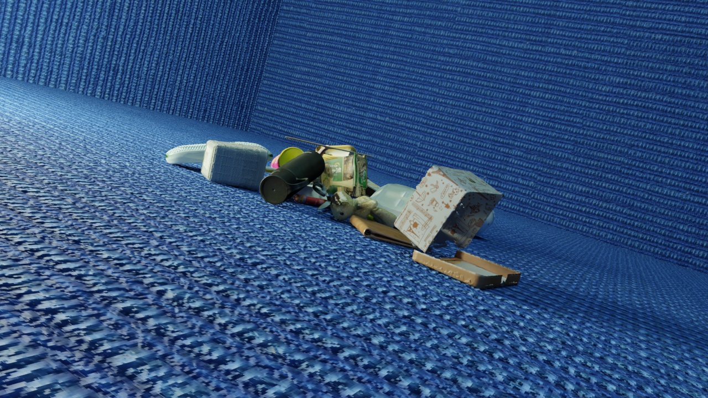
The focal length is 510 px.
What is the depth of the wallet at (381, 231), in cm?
97.2
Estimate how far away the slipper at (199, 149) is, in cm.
118.0
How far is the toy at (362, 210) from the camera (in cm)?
104.3
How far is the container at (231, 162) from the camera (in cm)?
108.9
